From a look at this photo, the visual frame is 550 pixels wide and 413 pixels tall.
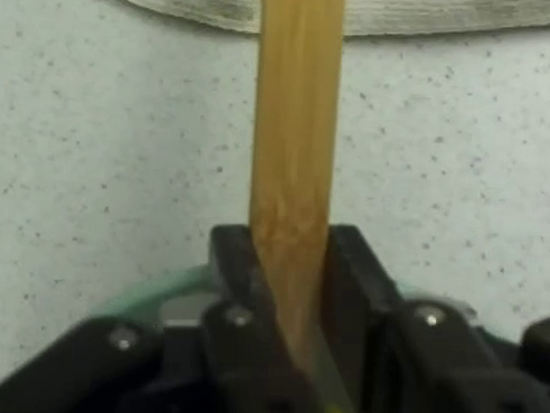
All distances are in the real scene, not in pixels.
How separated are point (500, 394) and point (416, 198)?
174mm

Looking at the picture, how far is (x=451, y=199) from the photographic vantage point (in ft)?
0.907

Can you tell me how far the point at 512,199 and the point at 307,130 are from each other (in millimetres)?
130

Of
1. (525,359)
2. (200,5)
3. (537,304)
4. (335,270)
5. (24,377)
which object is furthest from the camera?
(200,5)

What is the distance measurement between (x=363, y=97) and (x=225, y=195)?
0.189 ft

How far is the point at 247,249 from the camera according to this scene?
0.514ft

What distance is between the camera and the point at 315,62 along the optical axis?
0.160 metres

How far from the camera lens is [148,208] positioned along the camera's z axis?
29.6 cm

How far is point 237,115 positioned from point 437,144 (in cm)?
6.8

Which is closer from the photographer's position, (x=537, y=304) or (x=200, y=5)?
(x=537, y=304)

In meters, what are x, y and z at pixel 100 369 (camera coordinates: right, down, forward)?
(-0.024, 0.023, 0.112)

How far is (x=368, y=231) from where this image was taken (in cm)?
28.0

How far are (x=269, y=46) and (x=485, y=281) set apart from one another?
142 mm

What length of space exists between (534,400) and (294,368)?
0.029m

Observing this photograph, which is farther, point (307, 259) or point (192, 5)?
point (192, 5)

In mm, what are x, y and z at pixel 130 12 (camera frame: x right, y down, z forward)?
(-55, -74, 307)

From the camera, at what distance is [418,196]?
279 millimetres

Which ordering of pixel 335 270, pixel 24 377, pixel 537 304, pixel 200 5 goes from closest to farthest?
pixel 24 377 < pixel 335 270 < pixel 537 304 < pixel 200 5

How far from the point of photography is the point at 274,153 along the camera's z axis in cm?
16.3

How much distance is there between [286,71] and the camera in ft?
0.523

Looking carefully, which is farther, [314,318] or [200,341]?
[314,318]

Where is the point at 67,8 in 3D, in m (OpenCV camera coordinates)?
(-0.081, -0.078, 0.312)

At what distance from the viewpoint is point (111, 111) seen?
303 millimetres
